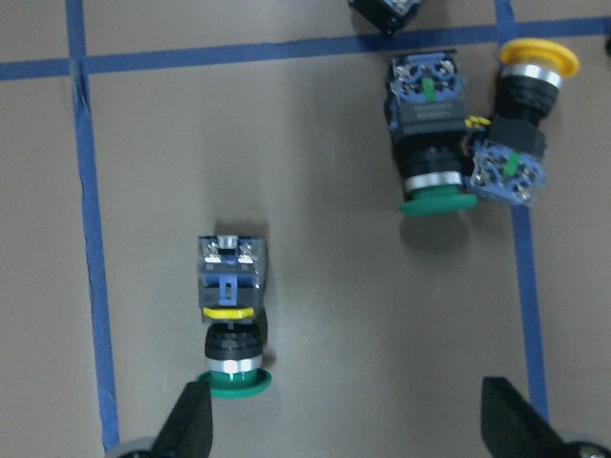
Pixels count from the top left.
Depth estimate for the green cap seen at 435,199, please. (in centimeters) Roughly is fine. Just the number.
22

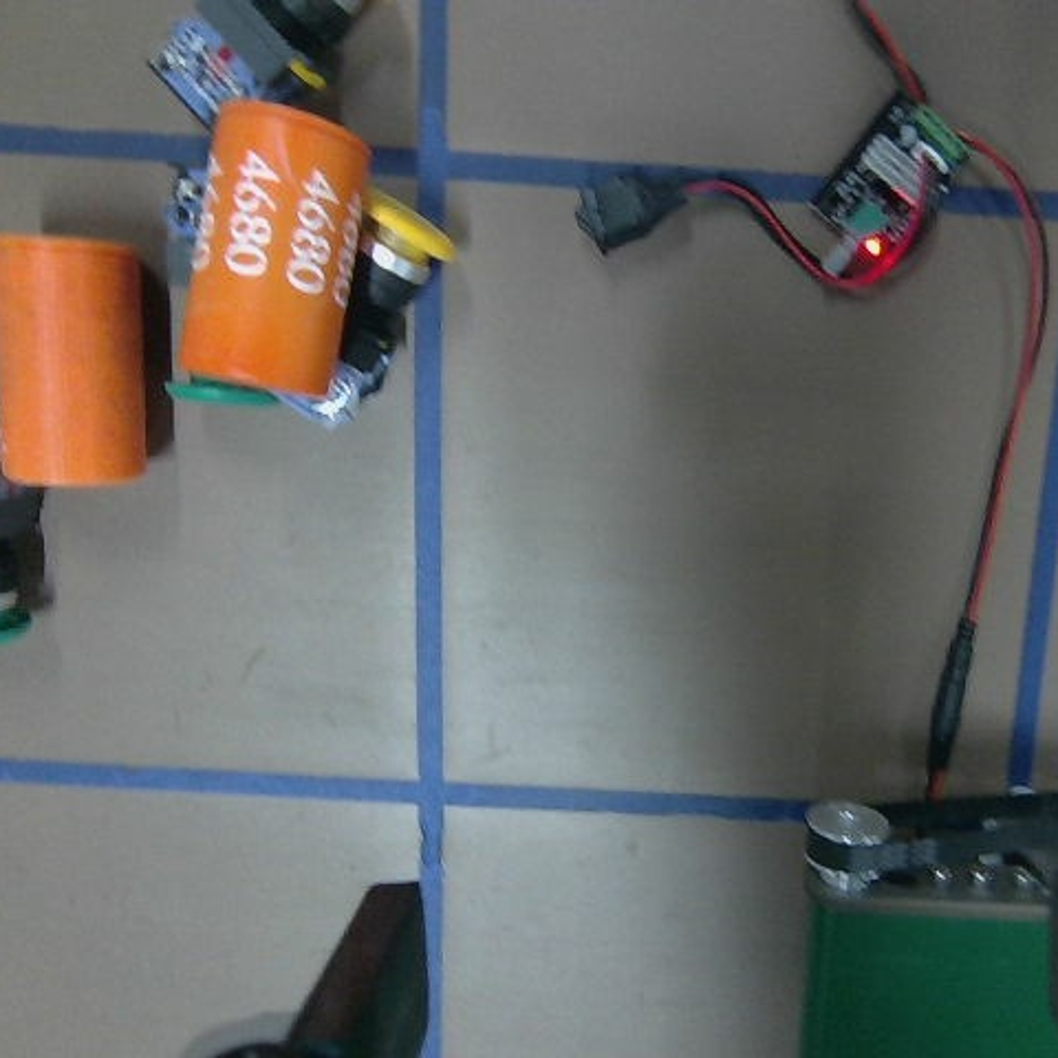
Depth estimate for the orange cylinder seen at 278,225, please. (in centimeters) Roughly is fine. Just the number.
32

